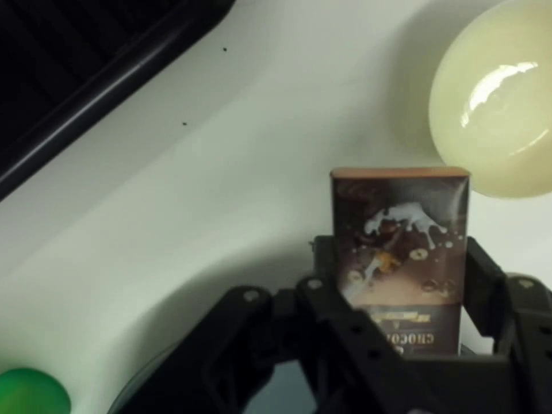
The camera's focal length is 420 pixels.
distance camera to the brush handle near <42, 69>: Not found
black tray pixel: <75, 103>
